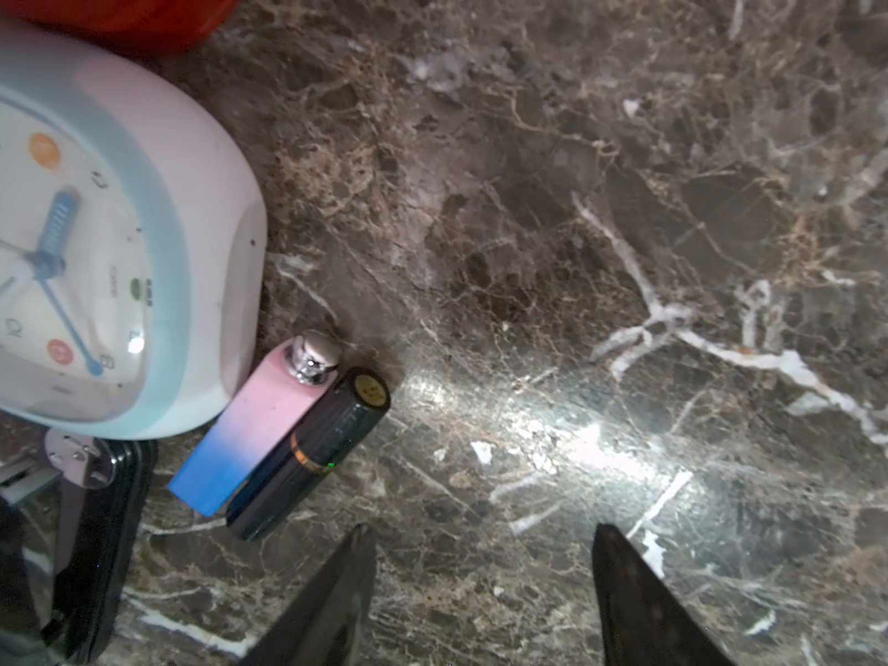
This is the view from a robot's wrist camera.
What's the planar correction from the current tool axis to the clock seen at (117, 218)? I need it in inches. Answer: 3.6 to the left; 2.8 up
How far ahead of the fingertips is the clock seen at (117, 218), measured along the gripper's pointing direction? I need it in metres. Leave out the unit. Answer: 0.031
